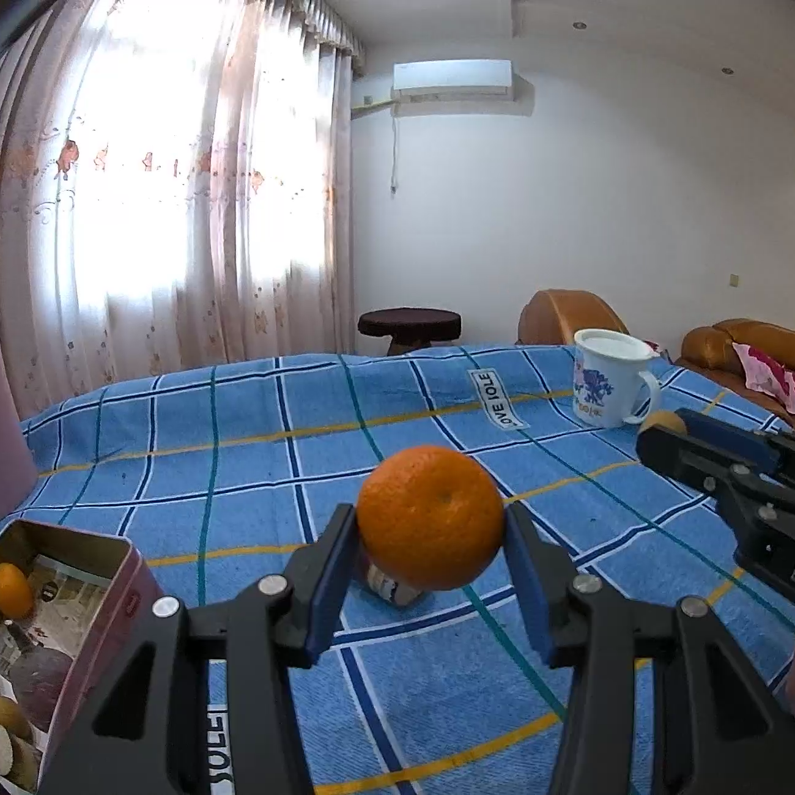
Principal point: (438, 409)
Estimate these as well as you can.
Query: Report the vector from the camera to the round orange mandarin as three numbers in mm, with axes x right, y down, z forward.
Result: (0, 27, 99)
